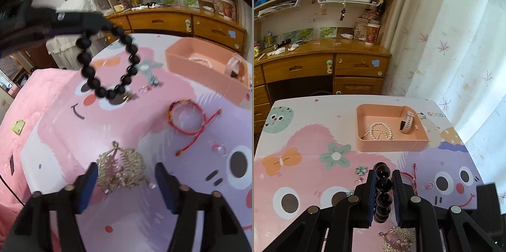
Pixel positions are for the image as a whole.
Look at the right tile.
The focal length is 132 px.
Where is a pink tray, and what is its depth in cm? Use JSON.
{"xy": [361, 144], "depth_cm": 28.5}
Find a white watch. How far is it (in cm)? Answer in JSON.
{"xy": [407, 122], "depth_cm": 33.8}
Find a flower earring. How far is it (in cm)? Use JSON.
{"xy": [361, 170], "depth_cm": 27.2}
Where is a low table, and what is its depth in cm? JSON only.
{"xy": [303, 116], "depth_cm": 33.2}
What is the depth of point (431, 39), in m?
0.377
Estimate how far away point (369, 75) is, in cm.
78.1
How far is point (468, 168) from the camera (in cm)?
35.6
